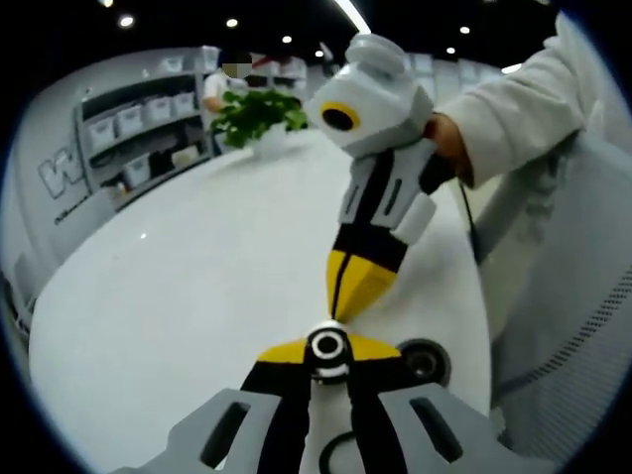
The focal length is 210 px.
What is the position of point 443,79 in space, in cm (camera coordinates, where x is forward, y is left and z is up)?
(304.0, -278.0, 354.0)

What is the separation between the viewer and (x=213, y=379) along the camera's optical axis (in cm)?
11.6

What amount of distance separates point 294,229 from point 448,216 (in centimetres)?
22.1

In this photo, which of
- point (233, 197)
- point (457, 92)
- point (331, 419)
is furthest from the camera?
point (457, 92)

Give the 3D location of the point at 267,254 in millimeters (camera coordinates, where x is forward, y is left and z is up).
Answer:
(239, 56, -20)

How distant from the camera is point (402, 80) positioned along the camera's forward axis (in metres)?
0.100

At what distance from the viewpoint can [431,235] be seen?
0.228m

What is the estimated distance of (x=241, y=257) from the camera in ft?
0.789

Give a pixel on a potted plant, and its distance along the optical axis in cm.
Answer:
(259, 110), 62.1 cm

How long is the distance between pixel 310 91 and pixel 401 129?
541.2 centimetres

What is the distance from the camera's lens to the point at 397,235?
11.5 cm

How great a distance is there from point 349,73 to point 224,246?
0.247 meters

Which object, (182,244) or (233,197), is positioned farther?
(233,197)

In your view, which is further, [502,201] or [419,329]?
[502,201]

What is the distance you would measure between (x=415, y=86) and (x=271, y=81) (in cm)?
357.3

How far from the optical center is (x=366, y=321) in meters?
0.149

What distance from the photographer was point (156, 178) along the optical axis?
5.110 ft

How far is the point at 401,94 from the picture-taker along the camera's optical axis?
3.93 inches
